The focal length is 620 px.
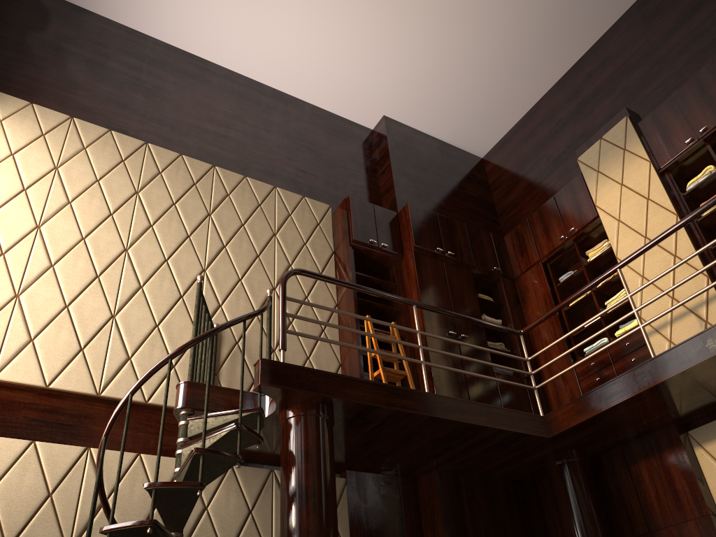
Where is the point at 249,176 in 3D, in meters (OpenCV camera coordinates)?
(-1.02, -0.86, 5.80)

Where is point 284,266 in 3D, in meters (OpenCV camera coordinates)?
(-0.63, -0.02, 5.37)

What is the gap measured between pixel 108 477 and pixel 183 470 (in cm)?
80

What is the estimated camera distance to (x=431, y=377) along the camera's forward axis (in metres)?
4.96

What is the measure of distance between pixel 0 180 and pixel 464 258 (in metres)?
3.94

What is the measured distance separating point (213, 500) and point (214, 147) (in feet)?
10.5

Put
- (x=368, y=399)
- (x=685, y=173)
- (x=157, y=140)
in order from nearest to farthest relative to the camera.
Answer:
(x=368, y=399), (x=685, y=173), (x=157, y=140)

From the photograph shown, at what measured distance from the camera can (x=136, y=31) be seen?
20.0ft

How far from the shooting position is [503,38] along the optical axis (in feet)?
21.3

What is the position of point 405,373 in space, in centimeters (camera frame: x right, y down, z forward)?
(37, 80, 474)

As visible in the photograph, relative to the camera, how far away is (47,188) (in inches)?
180

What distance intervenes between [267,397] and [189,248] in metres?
1.69

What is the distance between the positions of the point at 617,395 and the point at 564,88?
406 cm

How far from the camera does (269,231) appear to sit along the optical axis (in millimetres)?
5508

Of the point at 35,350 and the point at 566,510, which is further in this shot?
the point at 566,510

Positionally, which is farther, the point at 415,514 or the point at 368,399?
the point at 415,514

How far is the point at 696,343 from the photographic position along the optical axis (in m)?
3.59

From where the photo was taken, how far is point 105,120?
526cm

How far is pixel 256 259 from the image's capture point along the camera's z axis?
526 cm

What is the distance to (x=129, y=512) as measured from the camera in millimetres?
3652

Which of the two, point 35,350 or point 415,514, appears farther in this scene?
point 415,514

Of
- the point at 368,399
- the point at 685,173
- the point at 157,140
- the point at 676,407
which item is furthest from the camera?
the point at 157,140

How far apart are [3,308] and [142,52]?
3.12 m
